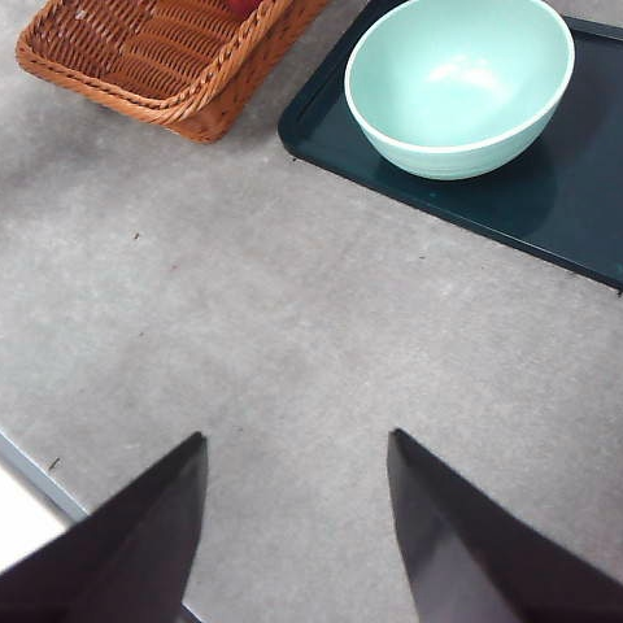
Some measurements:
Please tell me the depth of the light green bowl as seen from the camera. Approx. 37.2 centimetres.
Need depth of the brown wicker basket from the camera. Approx. 45.4 centimetres.
